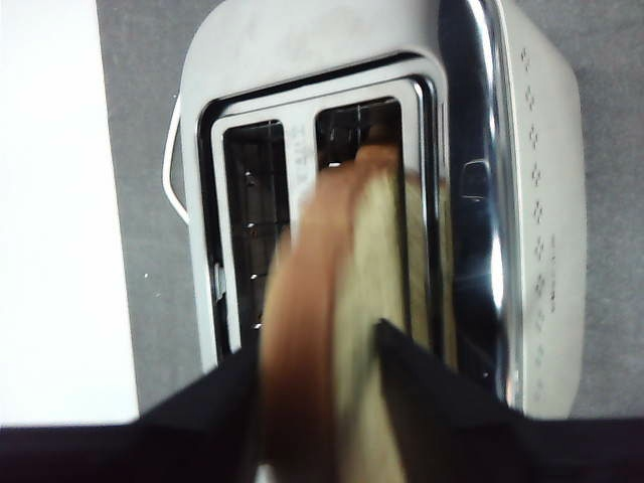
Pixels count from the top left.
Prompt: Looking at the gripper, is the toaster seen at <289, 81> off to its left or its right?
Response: Left for the toaster seen at <289, 81>.

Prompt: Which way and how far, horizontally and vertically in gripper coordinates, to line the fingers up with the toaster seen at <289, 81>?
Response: Move the gripper 1.7 centimetres to the left and 6.7 centimetres up.

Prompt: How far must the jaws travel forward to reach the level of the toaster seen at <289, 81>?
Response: Still 8.4 centimetres.

